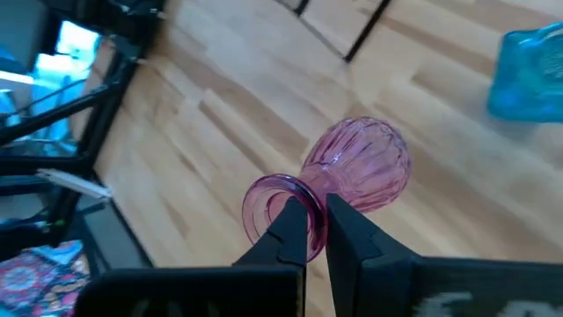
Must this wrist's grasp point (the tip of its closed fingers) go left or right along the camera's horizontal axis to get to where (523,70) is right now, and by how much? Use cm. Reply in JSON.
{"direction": "right", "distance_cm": 16.7}

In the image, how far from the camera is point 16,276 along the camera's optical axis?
1850 millimetres

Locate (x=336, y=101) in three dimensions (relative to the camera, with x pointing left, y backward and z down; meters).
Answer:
(-0.068, -0.394, -0.078)

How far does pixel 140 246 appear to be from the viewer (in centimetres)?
61.0

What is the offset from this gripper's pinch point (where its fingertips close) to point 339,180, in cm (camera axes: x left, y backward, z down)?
(-1.2, -1.7, -0.9)

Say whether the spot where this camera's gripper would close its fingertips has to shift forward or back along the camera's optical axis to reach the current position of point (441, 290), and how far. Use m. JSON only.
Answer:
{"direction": "back", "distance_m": 0.073}

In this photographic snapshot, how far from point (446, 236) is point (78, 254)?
8.673 feet

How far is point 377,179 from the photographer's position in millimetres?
128

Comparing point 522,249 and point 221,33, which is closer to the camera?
point 522,249

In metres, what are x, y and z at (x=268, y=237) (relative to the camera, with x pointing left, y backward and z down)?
(0.004, -0.071, 0.019)

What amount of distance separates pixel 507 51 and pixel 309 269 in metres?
0.334

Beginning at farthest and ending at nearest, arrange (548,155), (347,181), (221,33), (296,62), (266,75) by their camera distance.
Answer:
(221,33) → (266,75) → (296,62) → (548,155) → (347,181)

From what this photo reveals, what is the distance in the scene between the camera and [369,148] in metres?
0.132

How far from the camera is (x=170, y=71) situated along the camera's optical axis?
1.896 ft

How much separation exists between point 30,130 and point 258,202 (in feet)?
2.221

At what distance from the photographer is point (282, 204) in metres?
0.104

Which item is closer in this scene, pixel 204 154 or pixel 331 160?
pixel 331 160

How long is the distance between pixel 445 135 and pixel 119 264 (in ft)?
8.015

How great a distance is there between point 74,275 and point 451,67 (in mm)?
2603

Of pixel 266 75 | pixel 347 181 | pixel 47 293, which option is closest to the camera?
pixel 347 181

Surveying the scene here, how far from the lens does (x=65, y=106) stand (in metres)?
0.588

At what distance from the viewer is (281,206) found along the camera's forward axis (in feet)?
0.344

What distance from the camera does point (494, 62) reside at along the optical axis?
30.4 centimetres

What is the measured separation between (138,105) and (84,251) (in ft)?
7.202

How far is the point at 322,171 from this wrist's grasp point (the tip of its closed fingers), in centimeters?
2.3

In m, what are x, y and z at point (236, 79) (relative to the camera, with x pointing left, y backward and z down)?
(0.086, -0.487, -0.134)

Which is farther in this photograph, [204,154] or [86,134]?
[86,134]
